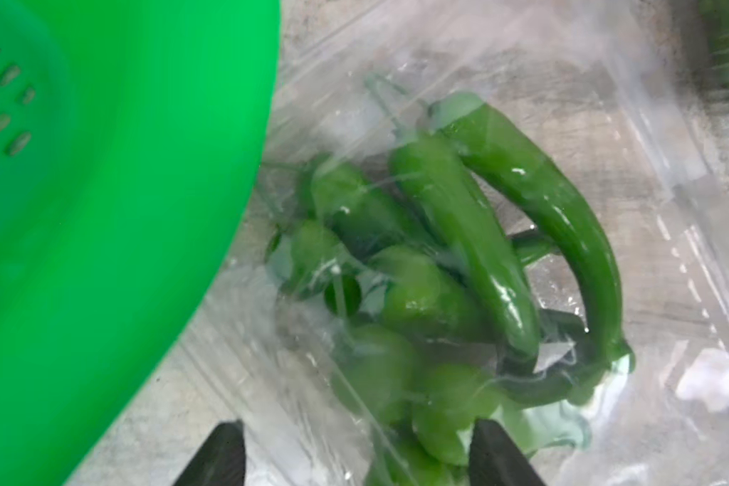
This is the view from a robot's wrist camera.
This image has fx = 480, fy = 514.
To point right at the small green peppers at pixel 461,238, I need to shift 2.6cm right and 1.9cm up.
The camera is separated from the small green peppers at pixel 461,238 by 12.5cm.
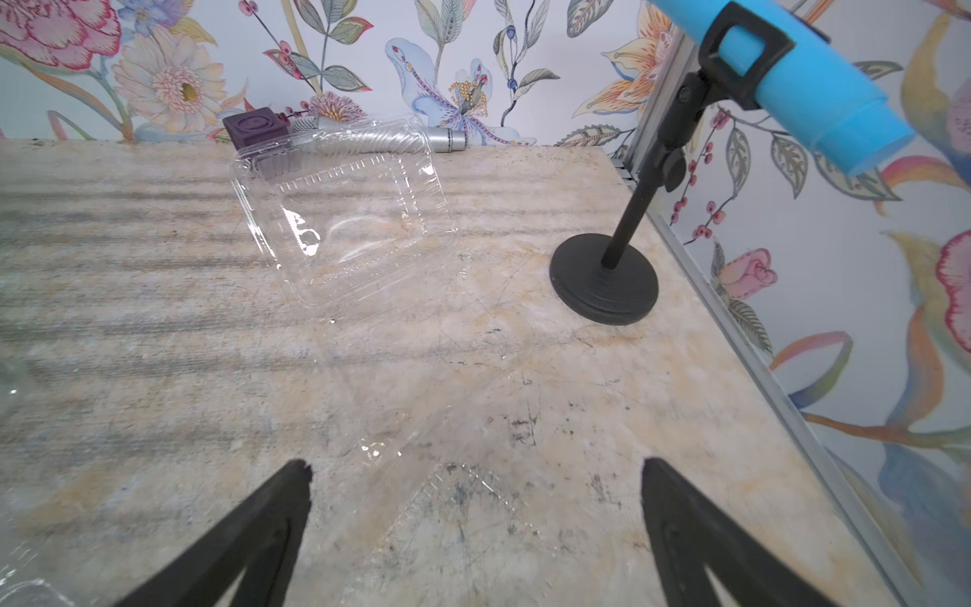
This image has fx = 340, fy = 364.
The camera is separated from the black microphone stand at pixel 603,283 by 35.6cm.
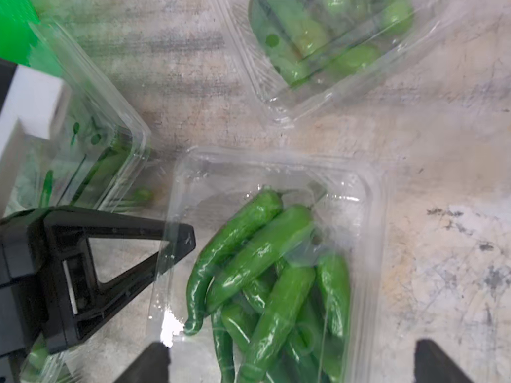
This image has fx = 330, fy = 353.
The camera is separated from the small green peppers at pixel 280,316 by 20.1cm.
